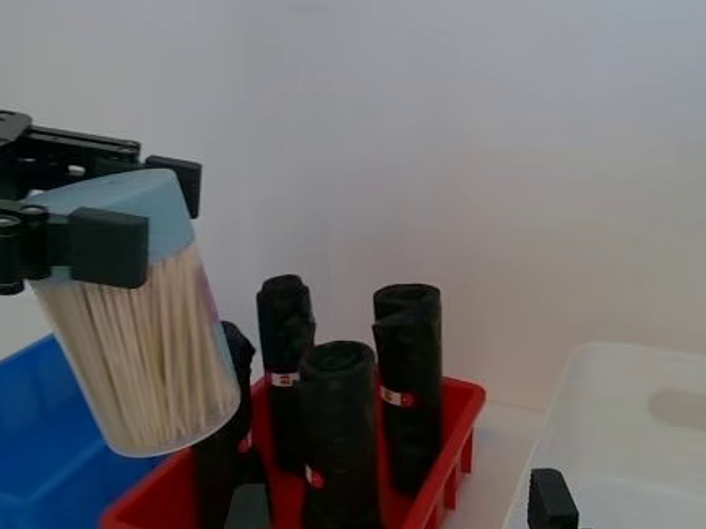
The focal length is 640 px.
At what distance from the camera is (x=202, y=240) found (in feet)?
2.259

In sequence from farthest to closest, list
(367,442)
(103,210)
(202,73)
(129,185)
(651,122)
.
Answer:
(202,73) > (651,122) > (367,442) > (129,185) > (103,210)

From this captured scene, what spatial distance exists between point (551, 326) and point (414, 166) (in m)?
0.185

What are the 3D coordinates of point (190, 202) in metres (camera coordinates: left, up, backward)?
(0.056, 0.021, -0.225)

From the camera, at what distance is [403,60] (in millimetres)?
534

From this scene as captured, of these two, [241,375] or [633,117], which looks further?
[633,117]

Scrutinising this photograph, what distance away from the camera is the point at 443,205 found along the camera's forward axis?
1.834ft

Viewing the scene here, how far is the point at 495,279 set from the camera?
56.1cm

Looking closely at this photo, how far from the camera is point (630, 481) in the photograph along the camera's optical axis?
0.470 metres

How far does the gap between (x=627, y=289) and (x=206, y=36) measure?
43.7 cm

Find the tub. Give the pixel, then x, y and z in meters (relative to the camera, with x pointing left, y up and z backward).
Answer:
(143,333), at (0.060, -0.020, -0.184)

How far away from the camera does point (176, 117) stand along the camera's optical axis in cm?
65.1

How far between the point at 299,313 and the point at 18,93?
1.597 ft

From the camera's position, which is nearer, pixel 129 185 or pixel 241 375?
pixel 129 185

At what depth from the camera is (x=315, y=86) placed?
57.6cm

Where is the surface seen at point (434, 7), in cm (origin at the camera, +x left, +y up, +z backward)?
(-6.4, 20.2, -51.0)

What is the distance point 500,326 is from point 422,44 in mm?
252

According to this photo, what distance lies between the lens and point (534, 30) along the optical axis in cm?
48.2
